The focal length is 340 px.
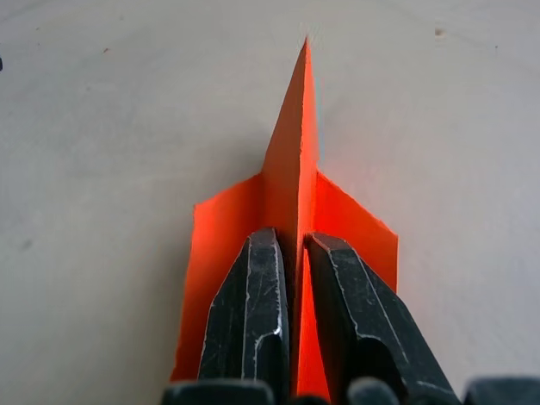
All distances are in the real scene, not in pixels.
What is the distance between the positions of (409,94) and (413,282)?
0.285 feet

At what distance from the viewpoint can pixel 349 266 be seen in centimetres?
7.3

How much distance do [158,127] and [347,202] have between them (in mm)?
102

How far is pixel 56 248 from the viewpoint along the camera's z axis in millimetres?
144

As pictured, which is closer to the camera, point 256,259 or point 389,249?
point 256,259

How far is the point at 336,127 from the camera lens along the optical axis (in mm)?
150

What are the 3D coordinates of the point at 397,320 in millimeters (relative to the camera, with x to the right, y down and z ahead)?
(24, 22, 63)

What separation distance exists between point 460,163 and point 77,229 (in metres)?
0.165

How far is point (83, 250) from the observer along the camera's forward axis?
0.467 feet

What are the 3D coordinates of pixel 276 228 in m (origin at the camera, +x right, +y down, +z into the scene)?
(0.002, 0.008, 0.103)

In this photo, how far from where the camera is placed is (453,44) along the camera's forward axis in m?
0.162

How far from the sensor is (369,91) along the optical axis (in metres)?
0.157

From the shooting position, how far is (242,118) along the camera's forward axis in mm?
161

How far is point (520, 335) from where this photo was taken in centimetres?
10.5

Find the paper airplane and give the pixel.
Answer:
[290,192]

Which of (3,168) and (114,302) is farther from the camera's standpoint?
(3,168)

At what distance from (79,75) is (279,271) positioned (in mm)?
190

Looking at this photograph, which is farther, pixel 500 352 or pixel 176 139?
pixel 176 139
